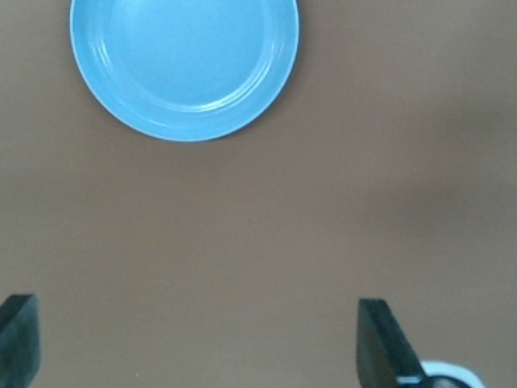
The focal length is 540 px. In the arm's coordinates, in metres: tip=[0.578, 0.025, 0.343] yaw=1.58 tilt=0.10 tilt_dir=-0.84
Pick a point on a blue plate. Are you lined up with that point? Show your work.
Blue plate: pixel (187, 24)
Going straight down, the gripper lands at: (250, 114)
Error right in the image ≈ -0.057 m
Error up in the image ≈ 0.081 m
Image right, in the arm's axes = (cos(yaw), sin(yaw)) = (cos(1.58), sin(1.58)) = (-0.009, 1.000)
Image up, in the arm's axes = (-sin(yaw), cos(yaw)) = (-1.000, -0.009)
Move = error right * image right + error up * image up = -0.057 * (-0.009, 1.000) + 0.081 * (-1.000, -0.009) = (-0.080, -0.058) m
New position = tip + move = (0.578, 0.025) + (-0.080, -0.058) = (0.498, -0.033) m
Length of the move = sqrt((-0.080)^2 + (-0.058)^2) = 0.099 m
Lined up (within 0.02 m)? 0.099 >= 0.02, so no
